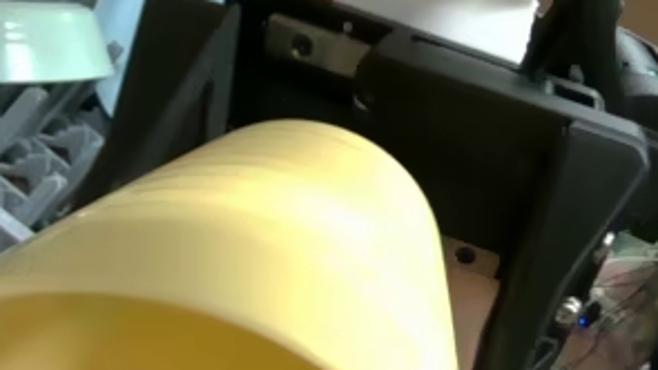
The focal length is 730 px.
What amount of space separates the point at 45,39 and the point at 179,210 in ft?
1.489

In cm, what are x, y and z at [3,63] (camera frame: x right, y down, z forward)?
(-19.4, -7.4, 48.3)

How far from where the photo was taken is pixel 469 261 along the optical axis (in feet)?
0.633

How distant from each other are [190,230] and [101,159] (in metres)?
0.069

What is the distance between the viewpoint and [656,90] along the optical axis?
0.245 metres

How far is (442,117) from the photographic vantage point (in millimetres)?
170

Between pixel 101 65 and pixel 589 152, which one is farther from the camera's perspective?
pixel 101 65

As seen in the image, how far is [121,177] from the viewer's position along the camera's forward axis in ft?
0.457

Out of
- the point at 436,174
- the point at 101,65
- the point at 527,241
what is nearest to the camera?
the point at 527,241

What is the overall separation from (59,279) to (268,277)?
0.065ft

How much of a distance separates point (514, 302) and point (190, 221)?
0.227 ft

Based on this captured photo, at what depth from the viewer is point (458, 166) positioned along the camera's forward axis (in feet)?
0.580

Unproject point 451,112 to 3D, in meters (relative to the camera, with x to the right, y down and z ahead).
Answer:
(0.029, -0.017, 0.168)

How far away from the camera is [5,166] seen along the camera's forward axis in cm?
54.6

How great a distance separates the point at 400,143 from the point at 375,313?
0.101m

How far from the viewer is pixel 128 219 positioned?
8.2cm

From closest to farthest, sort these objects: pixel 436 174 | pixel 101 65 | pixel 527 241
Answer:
pixel 527 241 < pixel 436 174 < pixel 101 65

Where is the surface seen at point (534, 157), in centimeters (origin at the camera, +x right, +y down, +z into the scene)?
(4.9, -0.7, 16.8)

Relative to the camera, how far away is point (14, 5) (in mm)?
492

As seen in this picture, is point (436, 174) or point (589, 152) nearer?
point (589, 152)

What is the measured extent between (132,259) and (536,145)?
0.373 ft

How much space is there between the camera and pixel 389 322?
8.1 centimetres

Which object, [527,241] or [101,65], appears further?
[101,65]
